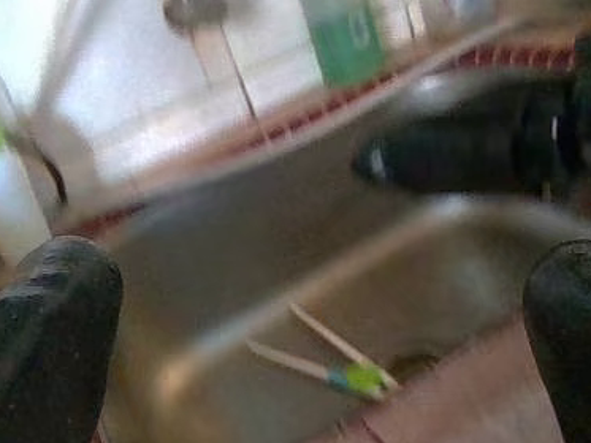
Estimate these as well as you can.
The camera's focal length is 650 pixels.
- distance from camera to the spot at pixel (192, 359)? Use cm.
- 52.3 cm
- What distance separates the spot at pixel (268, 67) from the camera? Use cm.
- 61.2 cm
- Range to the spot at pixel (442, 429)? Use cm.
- 20.2 cm
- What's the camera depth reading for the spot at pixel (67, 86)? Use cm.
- 53.6 cm
